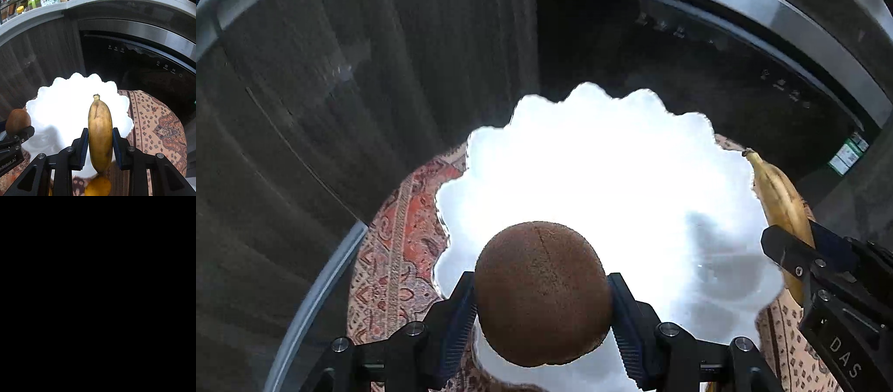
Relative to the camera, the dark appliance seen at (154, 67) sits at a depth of 27.3 cm.
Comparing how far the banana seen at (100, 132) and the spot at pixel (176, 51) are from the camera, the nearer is the banana seen at (100, 132).
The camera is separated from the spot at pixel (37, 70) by 36.8 cm.
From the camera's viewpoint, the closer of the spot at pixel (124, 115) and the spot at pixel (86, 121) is the spot at pixel (124, 115).
